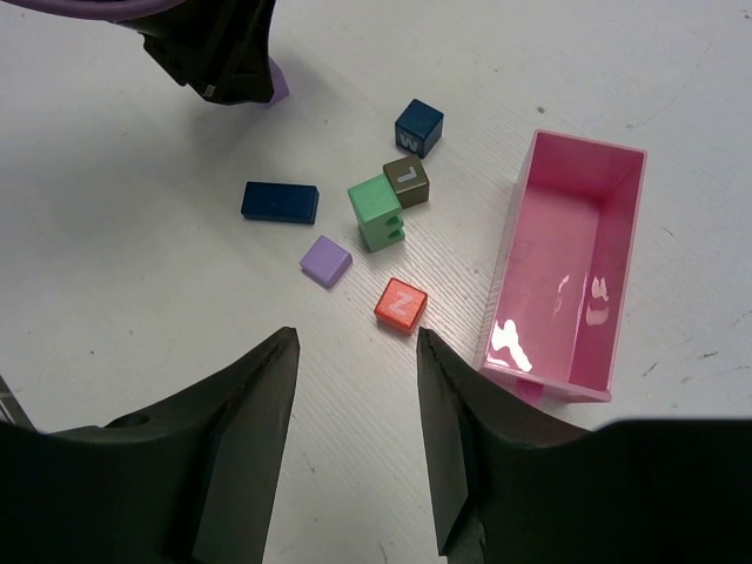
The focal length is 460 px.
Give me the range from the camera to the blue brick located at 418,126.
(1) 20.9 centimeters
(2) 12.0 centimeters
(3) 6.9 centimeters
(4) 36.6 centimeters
(4) 36.6 centimeters
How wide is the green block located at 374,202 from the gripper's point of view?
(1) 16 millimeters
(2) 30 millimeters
(2) 30 millimeters
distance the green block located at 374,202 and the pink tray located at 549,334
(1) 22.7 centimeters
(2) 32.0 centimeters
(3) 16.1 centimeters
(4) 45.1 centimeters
(3) 16.1 centimeters
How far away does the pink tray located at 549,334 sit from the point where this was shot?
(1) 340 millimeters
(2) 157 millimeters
(1) 340 millimeters
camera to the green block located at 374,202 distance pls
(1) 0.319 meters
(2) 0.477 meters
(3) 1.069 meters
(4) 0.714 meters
(1) 0.319 meters
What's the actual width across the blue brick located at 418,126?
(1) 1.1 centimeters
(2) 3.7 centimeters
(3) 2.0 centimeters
(2) 3.7 centimeters
